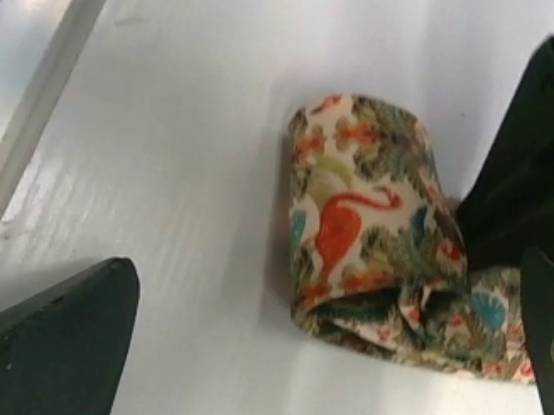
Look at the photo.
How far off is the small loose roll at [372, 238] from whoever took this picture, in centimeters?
16.0
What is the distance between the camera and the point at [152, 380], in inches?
6.4
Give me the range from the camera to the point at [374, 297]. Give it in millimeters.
161
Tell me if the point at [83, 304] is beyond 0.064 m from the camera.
yes
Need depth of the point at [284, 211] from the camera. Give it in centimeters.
18.6
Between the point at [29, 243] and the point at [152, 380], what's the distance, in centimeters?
4.3
